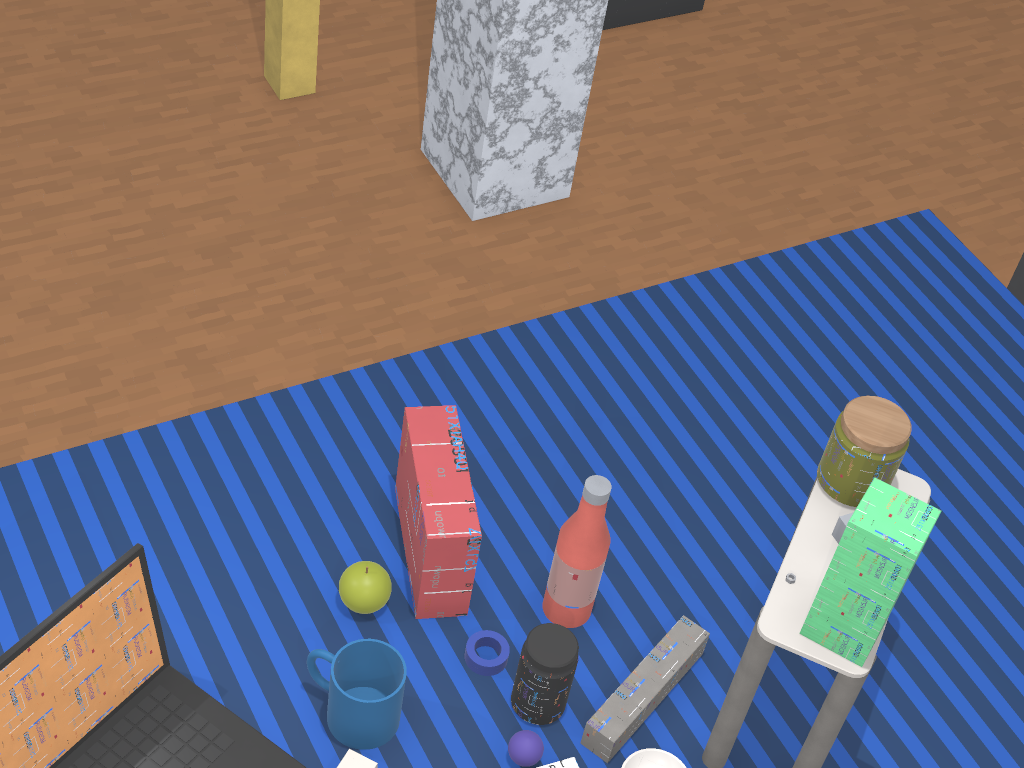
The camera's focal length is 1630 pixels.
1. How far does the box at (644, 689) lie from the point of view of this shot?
1.86 metres
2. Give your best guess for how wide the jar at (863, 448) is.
0.08 metres
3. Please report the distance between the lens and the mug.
1.85 metres
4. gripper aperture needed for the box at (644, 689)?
0.04 metres
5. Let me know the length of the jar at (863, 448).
0.12 metres
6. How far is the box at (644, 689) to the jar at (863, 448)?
0.39 metres
